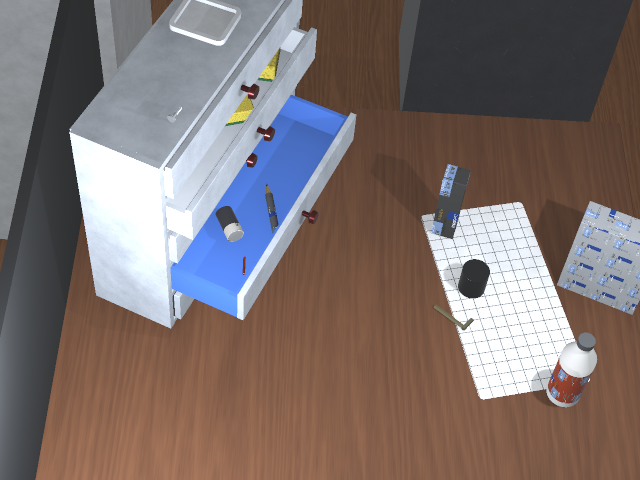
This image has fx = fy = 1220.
Can you measure the cylinder at 473,278 to the battery at 229,224? A rough figure will do. Tell me briefly.

About 47 cm.

The box at 450,201 — depth? A rough figure will do. Tell me briefly.

Maybe 233 cm.

Compare the depth of the spot at pixel 300,89 and the spot at pixel 322,325; which is closer to the camera? Tell me briefly.

Should be the spot at pixel 322,325.

100 cm: is the spot at pixel 219,219 farther than that from the camera?

yes

Quick one: depth of the cylinder at 473,278? A rough figure will do. Tell me briefly.

Maybe 230 cm.

In this picture, how far from the camera is the battery at 229,224? A rough figure will do. Tell me briefly.

Approximately 224 cm.

Which lies at the greater depth: the spot at pixel 191,114 or the spot at pixel 585,268? Answer in a sentence.

The more distant is the spot at pixel 585,268.

